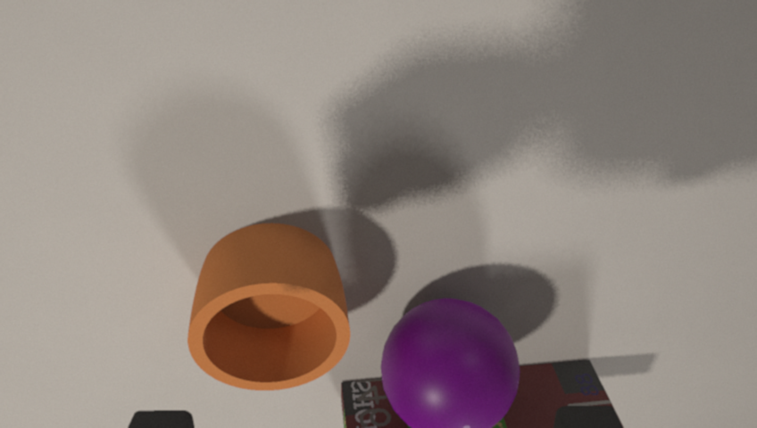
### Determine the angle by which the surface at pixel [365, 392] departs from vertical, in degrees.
0 deg

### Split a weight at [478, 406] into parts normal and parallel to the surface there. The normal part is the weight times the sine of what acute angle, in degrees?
67 deg

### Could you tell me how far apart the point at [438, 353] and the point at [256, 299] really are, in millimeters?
52 millimetres

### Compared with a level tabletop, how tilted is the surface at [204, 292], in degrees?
89 deg

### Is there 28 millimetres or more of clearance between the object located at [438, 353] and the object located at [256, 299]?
no

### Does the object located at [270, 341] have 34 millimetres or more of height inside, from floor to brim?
no

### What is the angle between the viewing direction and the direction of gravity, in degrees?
39 deg

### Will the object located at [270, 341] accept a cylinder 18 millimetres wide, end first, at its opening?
yes

